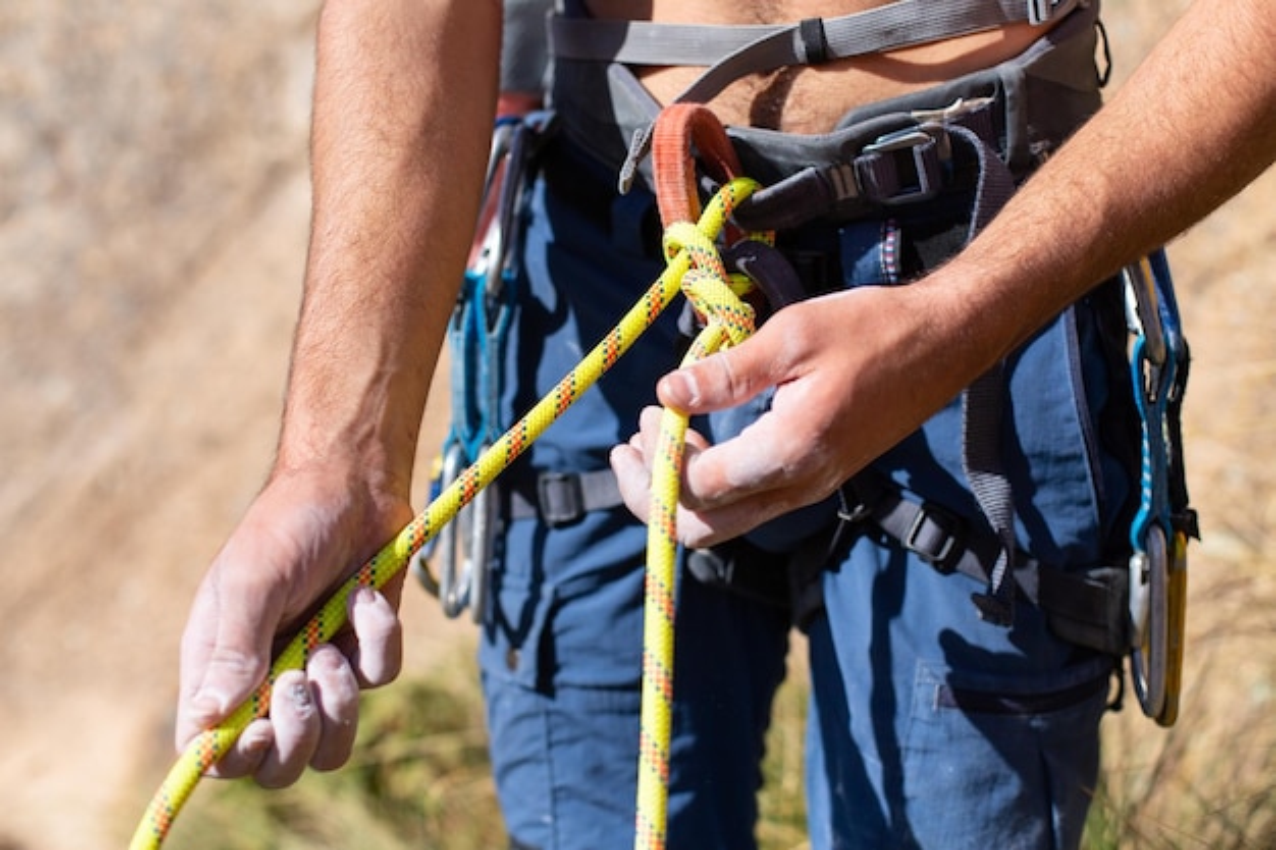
Query: how big is the webbing strap at (987, 408) lengthwise
Result: 25.1cm
Query: Roughly how far is the webbing strap at (987, 408) from the harness buckle at (904, 166) in the actual scene?
Result: 13.2cm
Query: Estimate the webbing strap at (987, 408)'s real width, not how big it looks in the image.
Result: 2.1cm
Query: The harness buckle at (904, 166): how wide?
Result: 3.9cm
